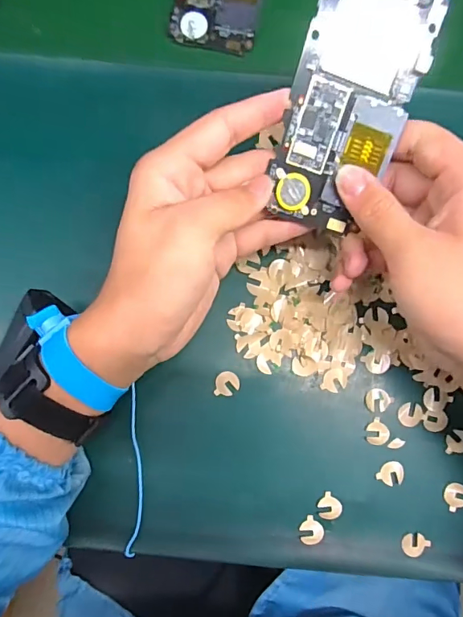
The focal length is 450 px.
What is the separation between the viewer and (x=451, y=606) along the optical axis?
44.9 cm

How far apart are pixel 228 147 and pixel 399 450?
234 millimetres

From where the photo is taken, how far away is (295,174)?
0.928 ft

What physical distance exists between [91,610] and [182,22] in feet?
1.75

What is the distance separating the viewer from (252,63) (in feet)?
1.25

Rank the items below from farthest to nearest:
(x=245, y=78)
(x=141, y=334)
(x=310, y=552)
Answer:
(x=245, y=78) > (x=310, y=552) > (x=141, y=334)

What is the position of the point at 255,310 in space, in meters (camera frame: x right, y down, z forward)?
(0.018, 0.006, 0.337)

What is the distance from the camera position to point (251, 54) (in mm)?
382

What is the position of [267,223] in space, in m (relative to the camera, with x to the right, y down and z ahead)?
(0.023, -0.049, 0.297)

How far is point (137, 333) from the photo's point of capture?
0.778ft

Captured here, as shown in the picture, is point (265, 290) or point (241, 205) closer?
point (241, 205)

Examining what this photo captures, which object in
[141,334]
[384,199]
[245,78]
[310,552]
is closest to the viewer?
[141,334]

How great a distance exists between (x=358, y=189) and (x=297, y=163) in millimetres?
39

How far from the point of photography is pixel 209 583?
420 mm

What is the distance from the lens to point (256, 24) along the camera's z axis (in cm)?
38.3

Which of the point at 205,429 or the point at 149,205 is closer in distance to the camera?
the point at 149,205

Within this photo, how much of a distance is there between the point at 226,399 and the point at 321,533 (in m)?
0.12

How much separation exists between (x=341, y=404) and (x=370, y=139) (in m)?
0.17

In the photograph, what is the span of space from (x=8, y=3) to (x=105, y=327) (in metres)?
0.30

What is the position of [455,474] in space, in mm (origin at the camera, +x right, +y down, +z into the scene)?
(165, 124, 318)

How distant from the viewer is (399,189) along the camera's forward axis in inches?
11.60

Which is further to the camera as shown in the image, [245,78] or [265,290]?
[245,78]

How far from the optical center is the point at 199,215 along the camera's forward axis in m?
0.24
